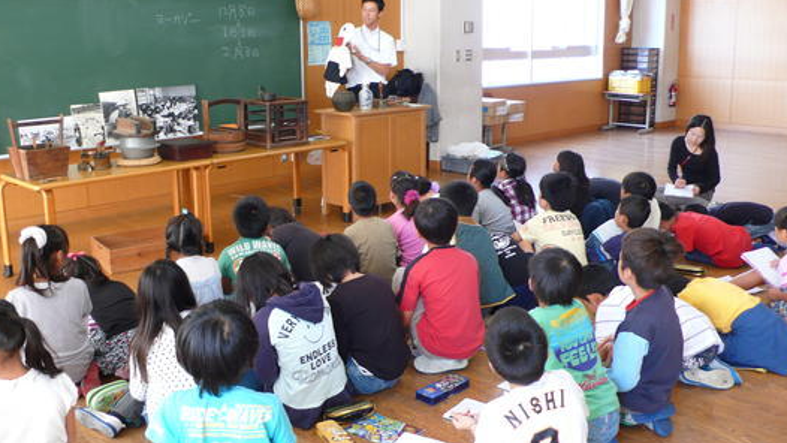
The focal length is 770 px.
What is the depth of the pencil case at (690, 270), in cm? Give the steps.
Edges: (674, 268), (706, 273)
True size ≈ 19.4 cm
Size in the image = √((706 − 674)² + (273 − 268)²) = 32 px
Depth = focal length × true size ÷ size in the image = 770 × 19.4 ÷ 32 = 466.8 cm
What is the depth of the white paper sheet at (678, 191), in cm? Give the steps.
Edges: (663, 190), (694, 194)
True size ≈ 22.3 cm
Size in the image = √((694 − 663)² + (194 − 190)²) = 31 px
Depth = focal length × true size ÷ size in the image = 770 × 22.3 ÷ 31 = 553.9 cm
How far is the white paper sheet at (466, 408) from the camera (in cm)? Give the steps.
Edges: (444, 412), (483, 407)
True size ≈ 15.5 cm
Size in the image = √((483 − 444)² + (412 − 407)²) = 39 px
Depth = focal length × true size ÷ size in the image = 770 × 15.5 ÷ 39 = 306.0 cm
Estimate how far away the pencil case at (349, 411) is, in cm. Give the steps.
Edges: (324, 419), (373, 404)
True size ≈ 19.4 cm
Size in the image = √((373 − 324)² + (419 − 404)²) = 51 px
Depth = focal length × true size ÷ size in the image = 770 × 19.4 ÷ 51 = 292.9 cm
